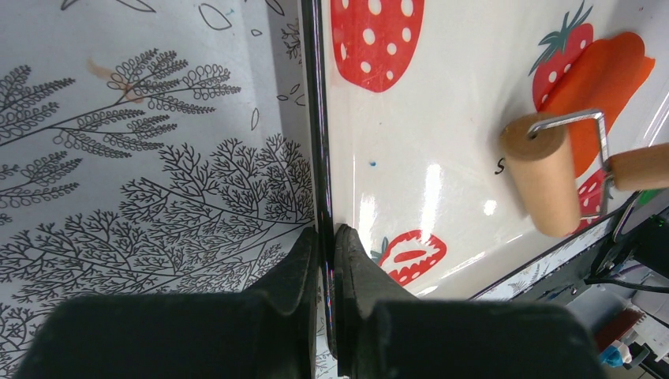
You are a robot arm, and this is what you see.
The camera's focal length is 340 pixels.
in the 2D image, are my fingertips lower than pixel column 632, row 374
nope
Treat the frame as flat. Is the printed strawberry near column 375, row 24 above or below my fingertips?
above
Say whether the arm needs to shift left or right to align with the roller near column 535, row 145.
right
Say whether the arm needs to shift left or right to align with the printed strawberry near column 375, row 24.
right
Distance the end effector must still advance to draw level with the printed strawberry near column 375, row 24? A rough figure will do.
4 centimetres
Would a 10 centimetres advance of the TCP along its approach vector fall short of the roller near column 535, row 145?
nope
